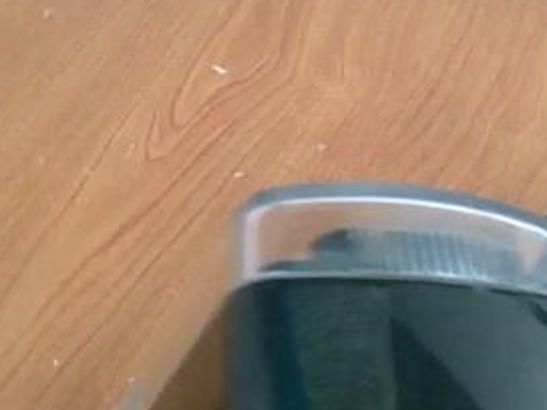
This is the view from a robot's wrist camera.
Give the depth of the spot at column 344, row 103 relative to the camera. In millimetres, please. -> ~413 mm
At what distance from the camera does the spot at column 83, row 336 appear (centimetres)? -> ~28.9 cm
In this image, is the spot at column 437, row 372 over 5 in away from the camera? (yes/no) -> no
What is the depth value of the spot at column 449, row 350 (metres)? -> ~0.065 m
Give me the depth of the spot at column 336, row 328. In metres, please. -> ~0.066 m
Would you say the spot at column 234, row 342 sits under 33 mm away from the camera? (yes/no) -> no
